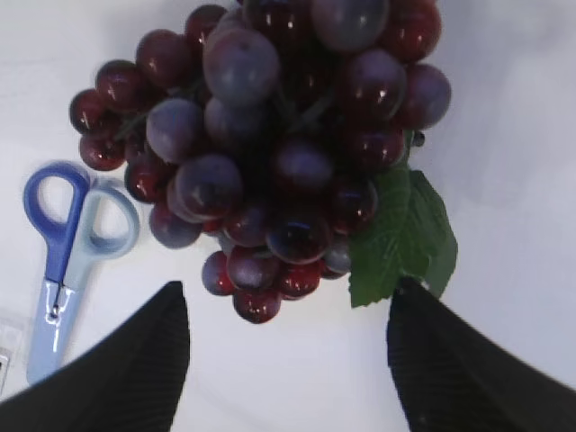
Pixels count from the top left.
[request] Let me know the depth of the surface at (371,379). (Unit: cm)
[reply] 22.7 cm.
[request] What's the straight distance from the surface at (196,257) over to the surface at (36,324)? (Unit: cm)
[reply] 8.9 cm.
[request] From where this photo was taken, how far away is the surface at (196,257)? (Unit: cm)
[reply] 20.9 cm.
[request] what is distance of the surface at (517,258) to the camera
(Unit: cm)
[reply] 20.0 cm.
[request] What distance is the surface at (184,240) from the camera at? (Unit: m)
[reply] 0.150 m.
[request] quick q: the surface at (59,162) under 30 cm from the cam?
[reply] Yep.
